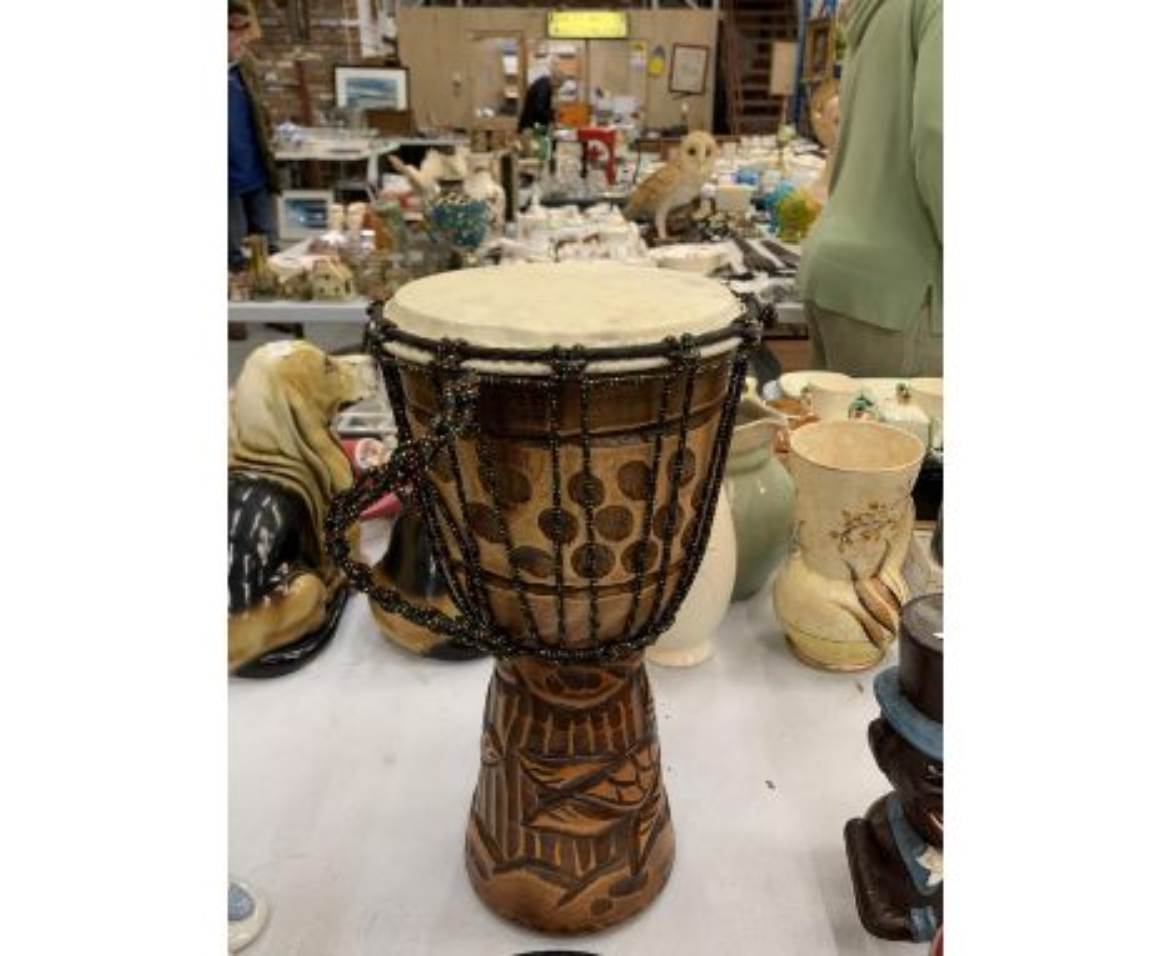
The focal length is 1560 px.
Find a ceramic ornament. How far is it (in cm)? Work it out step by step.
Location: (917, 789)
Edge pixels: (894, 939), (922, 599)
Size in the image = sqrt((922 - 894)^2 + (939 - 599)^2) = 341 px
True size: about 20.5 cm
Distance from the camera = focal length * true size / size in the image = 1560 * 20.5 / 341 = 93.8 cm
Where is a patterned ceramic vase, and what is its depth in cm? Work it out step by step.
Location: (846, 541)
Edge pixels: (831, 669), (861, 421)
Size in the image = sqrt((861 - 831)^2 + (669 - 421)^2) = 250 px
True size: about 18.8 cm
Distance from the camera = focal length * true size / size in the image = 1560 * 18.8 / 250 = 117.3 cm
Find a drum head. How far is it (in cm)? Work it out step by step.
Location: (561, 306)
Edge pixels: (386, 309), (741, 306)
Size in the image = sqrt((741 - 386)^2 + (309 - 306)^2) = 355 px
True size: about 20.4 cm
Distance from the camera = focal length * true size / size in the image = 1560 * 20.4 / 355 = 89.6 cm
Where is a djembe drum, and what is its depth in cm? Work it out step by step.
Location: (559, 544)
Edge pixels: (559, 269), (564, 929)
Size in the image = sqrt((564 - 559)^2 + (929 - 269)^2) = 660 px
True size: about 39.1 cm
Distance from the camera = focal length * true size / size in the image = 1560 * 39.1 / 660 = 92.4 cm
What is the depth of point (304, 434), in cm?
123.2
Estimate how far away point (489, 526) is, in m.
0.92
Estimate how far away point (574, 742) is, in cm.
95.9
